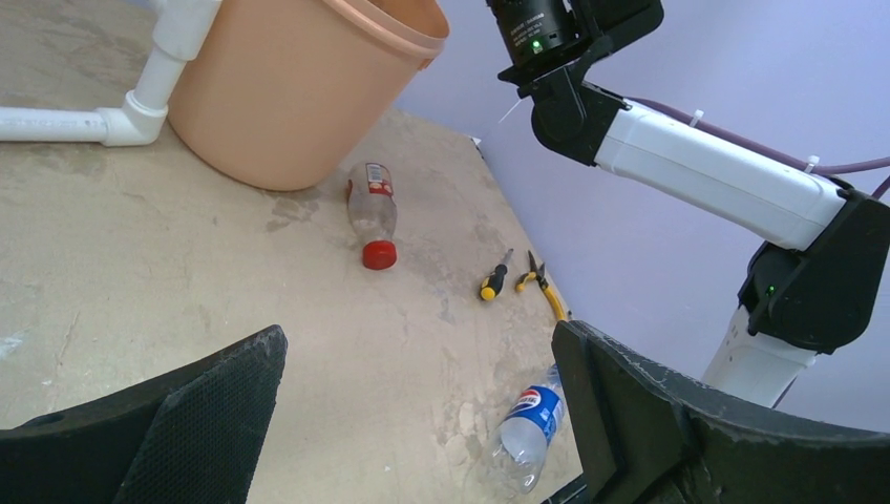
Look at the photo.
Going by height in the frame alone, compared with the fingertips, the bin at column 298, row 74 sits higher.
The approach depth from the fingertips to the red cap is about 28.1 cm.
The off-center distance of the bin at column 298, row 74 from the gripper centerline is 12.7 cm left.
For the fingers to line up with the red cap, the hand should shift 7.9 cm left.
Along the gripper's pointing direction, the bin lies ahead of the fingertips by 30.5 cm.
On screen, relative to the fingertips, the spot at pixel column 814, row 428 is lower.
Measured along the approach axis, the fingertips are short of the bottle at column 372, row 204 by 34.6 cm.
